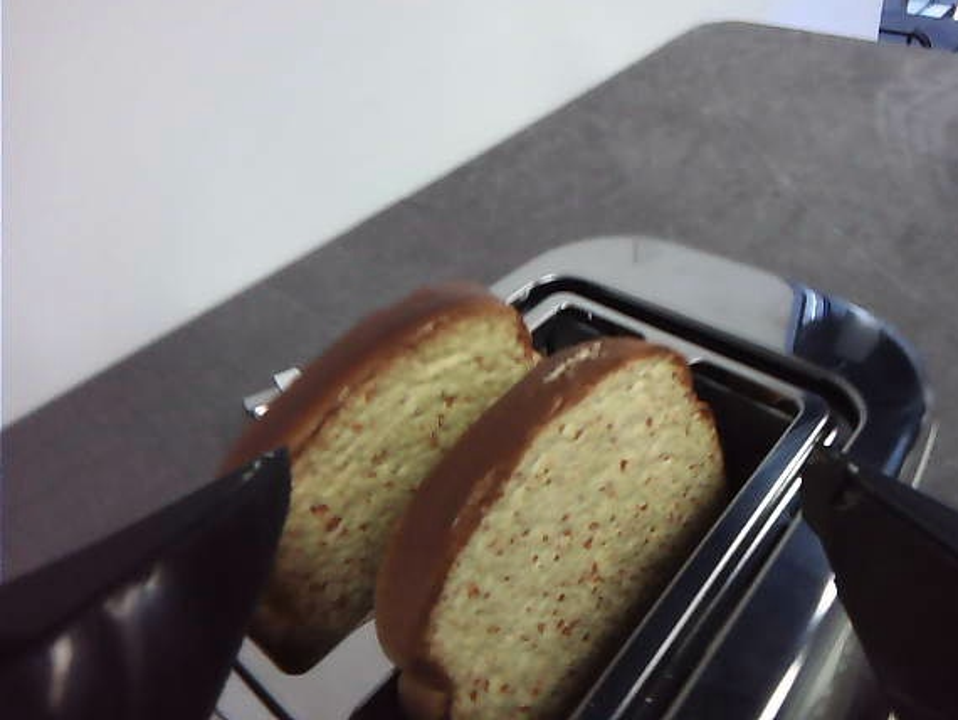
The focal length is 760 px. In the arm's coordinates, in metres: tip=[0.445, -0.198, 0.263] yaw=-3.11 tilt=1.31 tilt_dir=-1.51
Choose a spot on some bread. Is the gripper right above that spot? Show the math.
Bread: at (535, 544)
Going straight down, the gripper lands at: (590, 670)
Offset right in the image ≈ -0.008 m
Offset up in the image ≈ 0.017 m
Image right, in the arm's axes = (cos(yaw), sin(yaw)) = (cos(-3.11), sin(-3.11)) = (-1.000, -0.032)
Image up, in the arm's axes = (-sin(yaw), cos(yaw)) = (0.032, -1.000)
Move = offset right * image right + offset up * image up = -0.008 * (-1.000, -0.032) + 0.017 * (0.032, -1.000) = (0.009, -0.017) m
New position = tip + move = (0.445, -0.198) + (0.009, -0.017) = (0.454, -0.215) m
Distance to move = sqrt(0.009^2 + (-0.017)^2) = 0.019 m
Lined up (within 0.02 m)? 0.019 < 0.02, so yes
